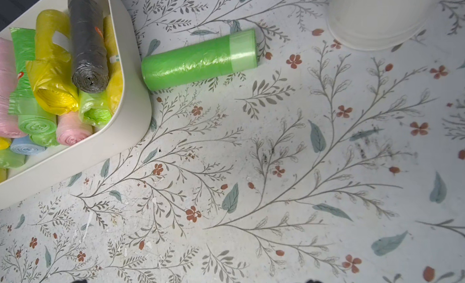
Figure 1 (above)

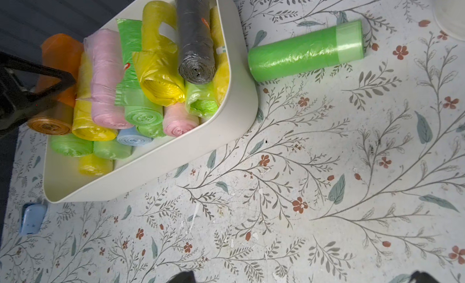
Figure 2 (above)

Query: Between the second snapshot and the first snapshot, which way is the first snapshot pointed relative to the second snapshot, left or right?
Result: right
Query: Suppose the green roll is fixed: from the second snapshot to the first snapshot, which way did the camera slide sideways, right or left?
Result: right
